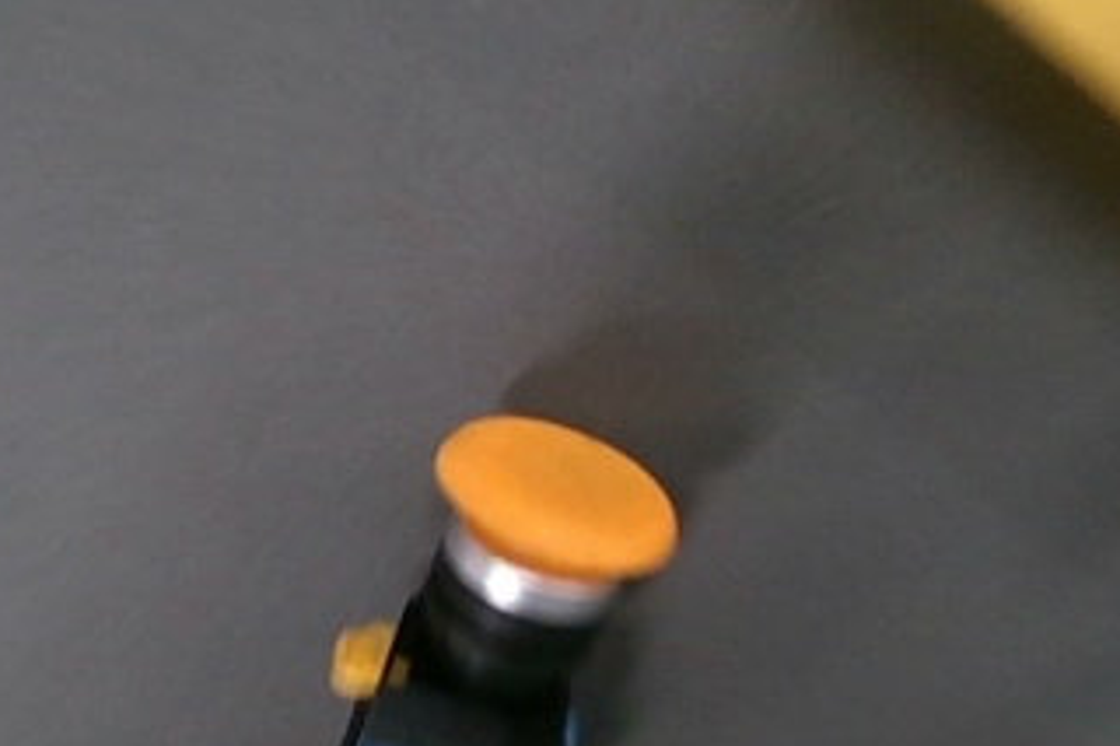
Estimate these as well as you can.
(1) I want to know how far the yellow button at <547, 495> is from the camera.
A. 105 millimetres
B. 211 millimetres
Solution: B.
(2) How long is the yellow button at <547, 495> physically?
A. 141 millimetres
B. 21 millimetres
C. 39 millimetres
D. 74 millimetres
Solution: C.
